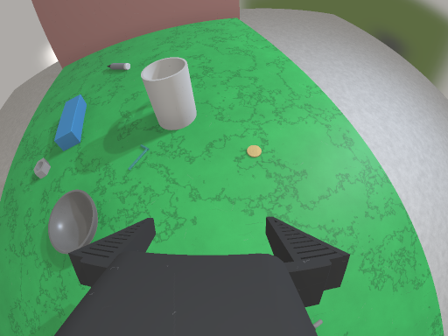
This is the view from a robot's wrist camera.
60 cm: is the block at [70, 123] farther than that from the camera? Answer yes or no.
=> No
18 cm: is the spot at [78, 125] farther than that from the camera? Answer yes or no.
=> Yes
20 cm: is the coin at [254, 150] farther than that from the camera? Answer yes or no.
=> Yes
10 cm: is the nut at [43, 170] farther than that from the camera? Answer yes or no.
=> Yes
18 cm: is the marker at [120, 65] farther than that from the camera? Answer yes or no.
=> Yes
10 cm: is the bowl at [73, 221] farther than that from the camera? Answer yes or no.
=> Yes
